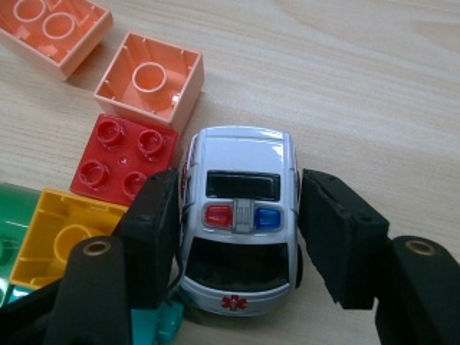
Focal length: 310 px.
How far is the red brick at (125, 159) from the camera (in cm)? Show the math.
Physical span ≈ 3.1 cm
Endpoints: (110, 202), (139, 122)
Span in the image = √((139 - 110)² + (202 - 122)²) = 85 px
Distance from the camera = focal length × physical span / span in the image = 310 × 3.1 / 85 = 11.3 cm
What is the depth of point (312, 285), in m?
0.118
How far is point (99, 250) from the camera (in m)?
0.067
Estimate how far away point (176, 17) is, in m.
0.154
